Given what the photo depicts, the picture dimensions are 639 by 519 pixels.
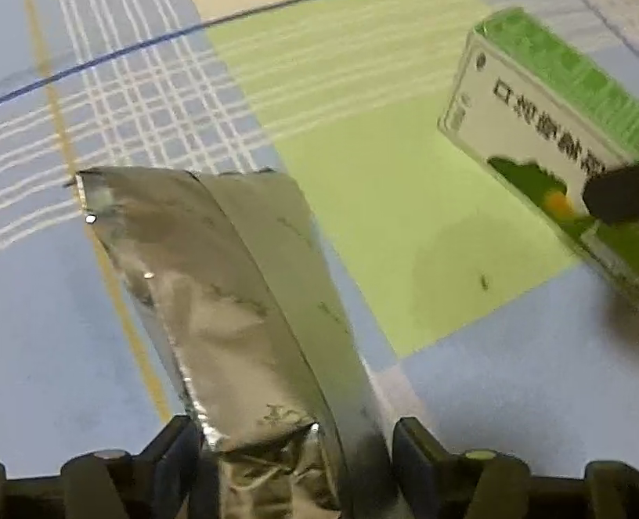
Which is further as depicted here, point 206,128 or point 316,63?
point 316,63

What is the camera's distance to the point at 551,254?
0.22 m

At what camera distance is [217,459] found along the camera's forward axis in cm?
10.4

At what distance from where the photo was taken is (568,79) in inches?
7.26

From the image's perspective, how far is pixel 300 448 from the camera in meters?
0.11

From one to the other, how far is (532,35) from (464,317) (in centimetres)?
10.6

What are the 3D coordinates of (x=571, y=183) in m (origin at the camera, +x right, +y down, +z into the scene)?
(0.092, -0.029, 0.200)

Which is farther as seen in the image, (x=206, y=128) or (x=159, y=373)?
(x=206, y=128)

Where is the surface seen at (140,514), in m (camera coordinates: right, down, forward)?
(-0.030, 0.042, 0.088)

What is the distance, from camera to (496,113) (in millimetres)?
207

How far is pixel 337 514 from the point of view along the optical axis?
10.4 centimetres

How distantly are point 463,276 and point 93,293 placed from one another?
13.0cm

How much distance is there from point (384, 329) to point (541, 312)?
6.1 cm

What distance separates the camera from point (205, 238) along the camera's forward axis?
0.13 metres

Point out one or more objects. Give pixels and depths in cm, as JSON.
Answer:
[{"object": "box", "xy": [561, 141], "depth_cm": 19.3}, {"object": "silver foil pouch", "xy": [233, 322], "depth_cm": 11.7}]

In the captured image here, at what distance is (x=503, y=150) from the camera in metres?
0.22

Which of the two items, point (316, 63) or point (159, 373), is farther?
point (316, 63)

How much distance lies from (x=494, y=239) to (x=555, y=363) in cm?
5.3
